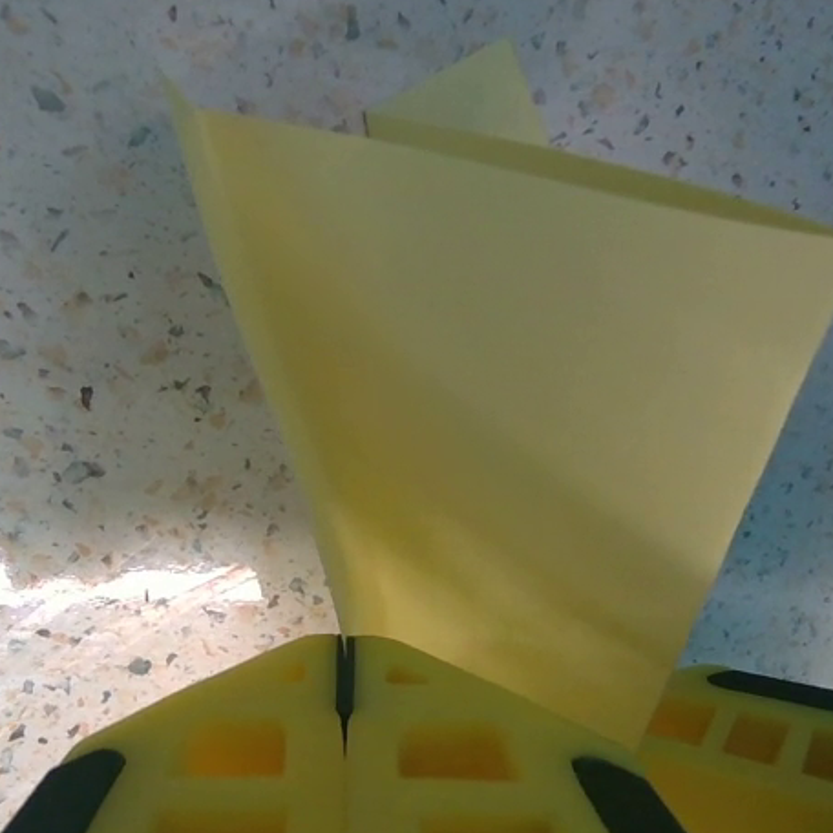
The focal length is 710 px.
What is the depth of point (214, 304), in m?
0.110
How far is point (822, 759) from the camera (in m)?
0.109
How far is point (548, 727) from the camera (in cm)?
6.6
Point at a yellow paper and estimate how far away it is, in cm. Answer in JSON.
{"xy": [570, 322], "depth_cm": 10.5}
